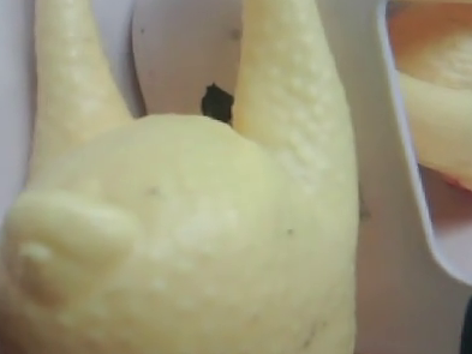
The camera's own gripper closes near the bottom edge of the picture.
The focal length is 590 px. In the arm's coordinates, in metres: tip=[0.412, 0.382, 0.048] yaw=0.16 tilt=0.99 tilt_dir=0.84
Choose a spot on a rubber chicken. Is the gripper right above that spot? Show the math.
Rubber chicken: at (174, 267)
Where the gripper would land: (222, 338)
Error right in the image ≈ -0.019 m
Error up in the image ≈ 0.013 m
Image right, in the arm's axes = (cos(yaw), sin(yaw)) = (cos(0.16), sin(0.16)) = (0.987, 0.159)
Image up, in the arm's axes = (-sin(yaw), cos(yaw)) = (-0.159, 0.987)
Move = error right × image right + error up × image up = -0.019 × (0.987, 0.159) + 0.013 × (-0.159, 0.987) = (-0.021, 0.010) m
New position = tip + move = (0.412, 0.382) + (-0.021, 0.010) = (0.391, 0.392) m
Distance to move = √((-0.021)² + 0.010²) = 0.023 m
Lined up (within 0.02 m)? 0.023 ≥ 0.02, so no
